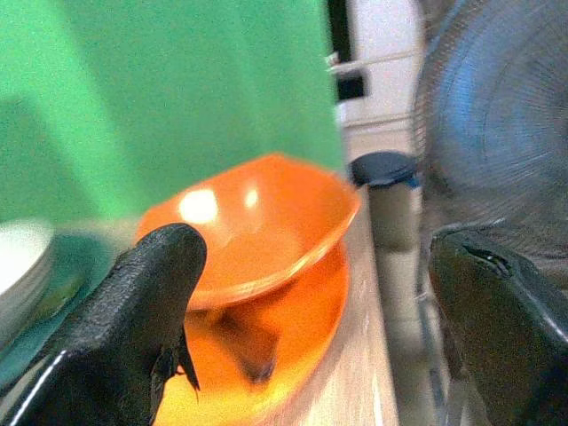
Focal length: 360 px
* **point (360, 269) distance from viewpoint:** 12 inches
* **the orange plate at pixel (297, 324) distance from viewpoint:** 11 inches
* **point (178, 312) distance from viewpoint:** 3 inches
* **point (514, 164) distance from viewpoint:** 19 inches
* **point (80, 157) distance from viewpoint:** 17 inches
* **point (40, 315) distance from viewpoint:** 12 inches
